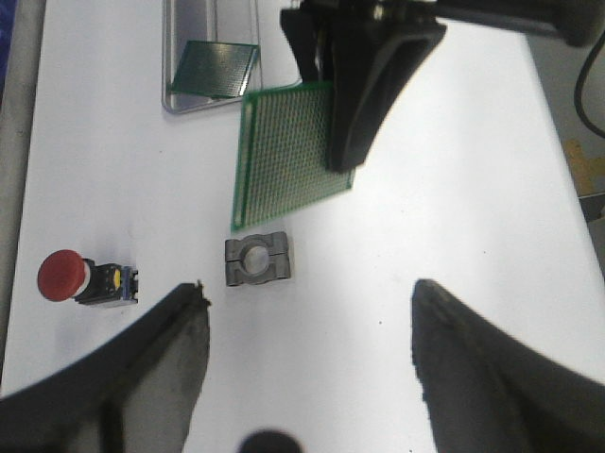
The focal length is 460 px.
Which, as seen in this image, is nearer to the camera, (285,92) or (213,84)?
(285,92)

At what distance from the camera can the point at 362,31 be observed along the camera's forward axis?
162 mm

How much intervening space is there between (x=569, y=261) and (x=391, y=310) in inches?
4.85

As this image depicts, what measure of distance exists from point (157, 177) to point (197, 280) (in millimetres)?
105

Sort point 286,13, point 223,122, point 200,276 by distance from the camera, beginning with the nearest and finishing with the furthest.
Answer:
point 286,13 < point 200,276 < point 223,122

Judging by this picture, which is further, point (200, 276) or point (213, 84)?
point (213, 84)

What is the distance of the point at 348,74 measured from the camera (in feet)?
0.568

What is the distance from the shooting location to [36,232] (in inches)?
16.93

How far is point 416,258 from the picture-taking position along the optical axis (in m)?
0.344

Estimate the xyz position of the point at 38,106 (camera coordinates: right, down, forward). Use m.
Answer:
(-0.268, -0.103, 0.477)

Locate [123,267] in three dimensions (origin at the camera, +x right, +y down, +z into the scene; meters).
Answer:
(-0.144, 0.048, 0.376)

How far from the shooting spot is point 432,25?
166 mm

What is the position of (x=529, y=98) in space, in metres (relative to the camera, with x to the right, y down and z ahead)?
(0.173, -0.083, 0.358)

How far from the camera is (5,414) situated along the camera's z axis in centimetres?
6.0

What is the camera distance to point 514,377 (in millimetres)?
69

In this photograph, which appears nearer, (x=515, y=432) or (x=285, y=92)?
(x=515, y=432)

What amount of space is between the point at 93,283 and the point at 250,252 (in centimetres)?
11.7

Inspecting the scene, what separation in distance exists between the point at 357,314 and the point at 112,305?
195mm

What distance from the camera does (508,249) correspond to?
1.082 feet

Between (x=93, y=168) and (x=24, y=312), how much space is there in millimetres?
139

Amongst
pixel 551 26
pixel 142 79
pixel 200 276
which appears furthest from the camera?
pixel 142 79

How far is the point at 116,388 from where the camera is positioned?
2.68 inches

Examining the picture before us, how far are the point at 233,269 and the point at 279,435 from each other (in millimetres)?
123
